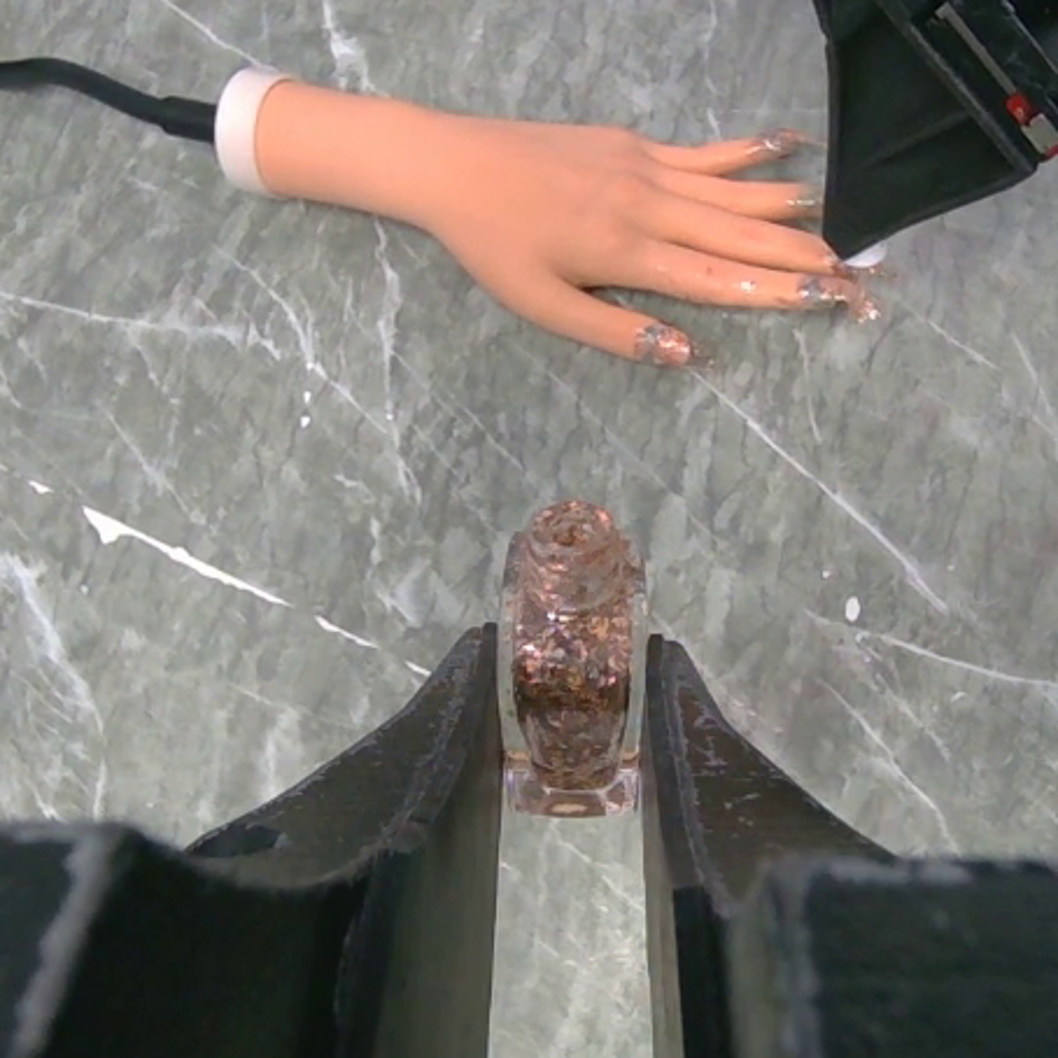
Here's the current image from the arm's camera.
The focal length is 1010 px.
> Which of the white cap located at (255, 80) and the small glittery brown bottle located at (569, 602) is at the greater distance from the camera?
Comparing how far the white cap located at (255, 80) and the small glittery brown bottle located at (569, 602) are from the camera, the farther is the white cap.
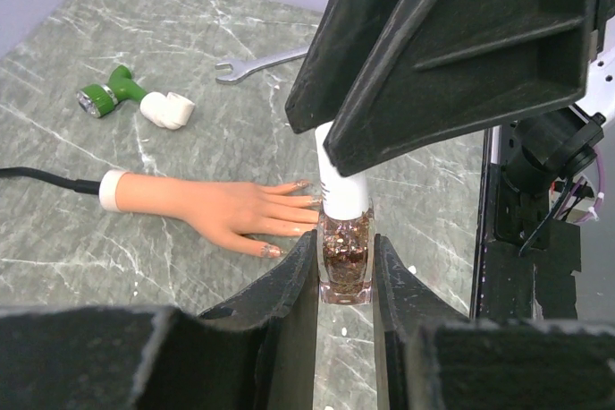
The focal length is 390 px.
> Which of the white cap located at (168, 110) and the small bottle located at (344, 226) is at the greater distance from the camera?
Comparing how far the white cap located at (168, 110) and the small bottle located at (344, 226) are from the camera, the farther is the white cap.
